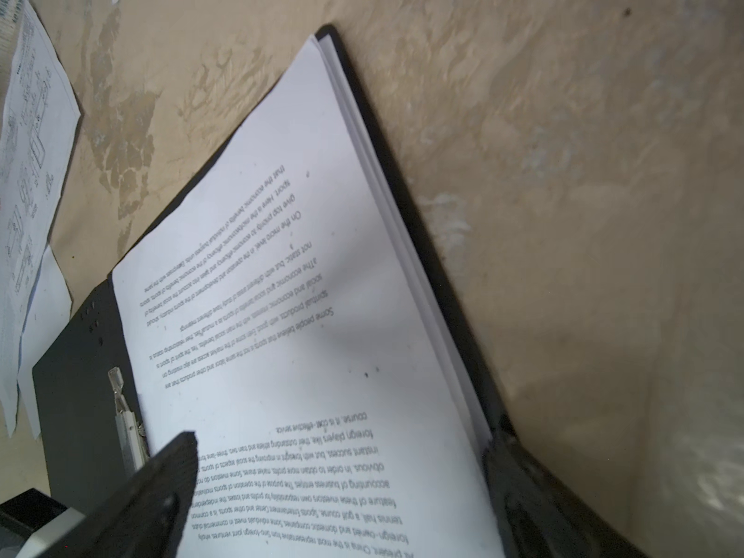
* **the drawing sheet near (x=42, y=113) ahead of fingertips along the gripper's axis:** 30.7cm
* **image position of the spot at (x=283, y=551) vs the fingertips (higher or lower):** Lower
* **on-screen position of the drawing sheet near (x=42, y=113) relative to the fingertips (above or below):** Above
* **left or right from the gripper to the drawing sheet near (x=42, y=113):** Left
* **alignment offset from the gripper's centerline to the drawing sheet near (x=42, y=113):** Left: 31.1cm and up: 8.3cm
